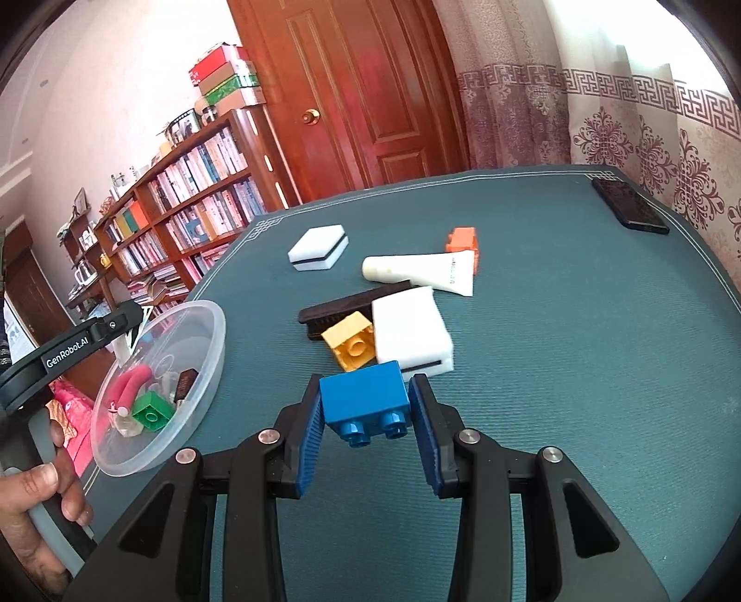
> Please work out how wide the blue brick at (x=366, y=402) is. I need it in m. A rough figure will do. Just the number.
0.03
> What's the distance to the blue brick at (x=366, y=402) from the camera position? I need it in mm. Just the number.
98
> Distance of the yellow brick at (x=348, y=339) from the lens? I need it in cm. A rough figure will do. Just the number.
19
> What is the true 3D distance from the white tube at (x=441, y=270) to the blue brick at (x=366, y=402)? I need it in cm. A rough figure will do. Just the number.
16
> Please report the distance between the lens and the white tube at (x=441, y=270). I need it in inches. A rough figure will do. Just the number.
9
